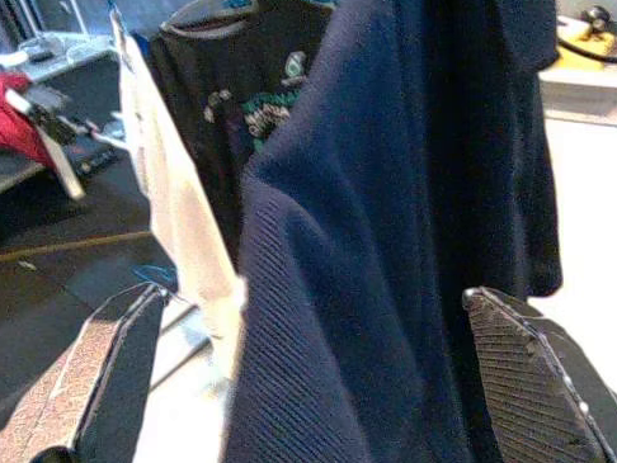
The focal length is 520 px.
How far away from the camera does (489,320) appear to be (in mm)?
104

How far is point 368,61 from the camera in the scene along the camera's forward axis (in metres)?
0.162

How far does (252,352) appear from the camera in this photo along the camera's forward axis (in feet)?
0.294

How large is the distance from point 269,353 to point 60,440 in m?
0.037

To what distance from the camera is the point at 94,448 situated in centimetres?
7.0

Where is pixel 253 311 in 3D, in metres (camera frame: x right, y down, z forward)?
(-0.010, 0.015, 0.096)

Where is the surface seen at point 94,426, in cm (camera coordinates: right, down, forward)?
(-3.0, 2.7, 7.0)

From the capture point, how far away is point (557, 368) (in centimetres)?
8.2

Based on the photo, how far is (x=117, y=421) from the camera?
78 mm

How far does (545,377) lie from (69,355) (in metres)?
0.076

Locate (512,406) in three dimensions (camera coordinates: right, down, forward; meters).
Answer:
(0.036, 0.031, 0.092)

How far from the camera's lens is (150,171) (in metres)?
0.775

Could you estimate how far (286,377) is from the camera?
89mm

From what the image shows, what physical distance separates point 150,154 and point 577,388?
749mm

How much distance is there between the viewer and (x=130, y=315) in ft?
0.291
